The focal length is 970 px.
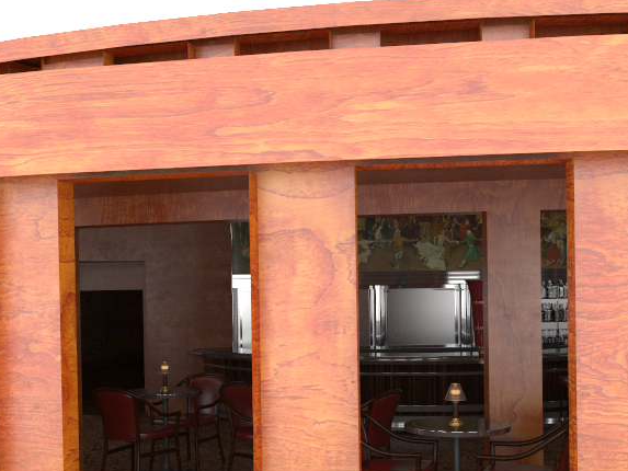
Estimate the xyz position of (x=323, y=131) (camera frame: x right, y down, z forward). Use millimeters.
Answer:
(36, -404, 3864)

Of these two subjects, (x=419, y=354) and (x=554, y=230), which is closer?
(x=419, y=354)

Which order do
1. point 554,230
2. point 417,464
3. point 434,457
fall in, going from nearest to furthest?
1. point 417,464
2. point 434,457
3. point 554,230

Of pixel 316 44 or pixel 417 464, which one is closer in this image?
pixel 417 464

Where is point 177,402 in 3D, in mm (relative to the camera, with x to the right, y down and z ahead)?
(-2170, 2647, 15174)

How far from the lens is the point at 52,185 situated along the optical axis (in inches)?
168

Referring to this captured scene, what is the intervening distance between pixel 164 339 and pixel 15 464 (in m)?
11.0

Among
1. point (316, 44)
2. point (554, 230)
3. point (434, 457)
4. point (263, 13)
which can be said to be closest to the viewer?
point (434, 457)

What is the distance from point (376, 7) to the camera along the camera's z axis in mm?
6671

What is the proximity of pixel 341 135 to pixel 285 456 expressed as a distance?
135 centimetres

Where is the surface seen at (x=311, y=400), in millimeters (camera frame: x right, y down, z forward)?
(-9, 689, 4032)

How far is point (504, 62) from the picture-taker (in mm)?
3816

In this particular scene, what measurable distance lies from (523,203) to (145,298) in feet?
33.3

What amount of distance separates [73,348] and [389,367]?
362 inches

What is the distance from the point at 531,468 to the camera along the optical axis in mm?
5960

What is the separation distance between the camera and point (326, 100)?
3868 millimetres

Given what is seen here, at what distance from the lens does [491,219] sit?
21.2ft

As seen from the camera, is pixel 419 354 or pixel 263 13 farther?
pixel 419 354

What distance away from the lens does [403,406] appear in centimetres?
1304

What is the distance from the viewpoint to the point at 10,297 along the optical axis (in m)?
4.30

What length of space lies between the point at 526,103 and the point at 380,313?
1223 centimetres

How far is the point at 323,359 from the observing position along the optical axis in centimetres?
403

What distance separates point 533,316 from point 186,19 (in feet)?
10.3
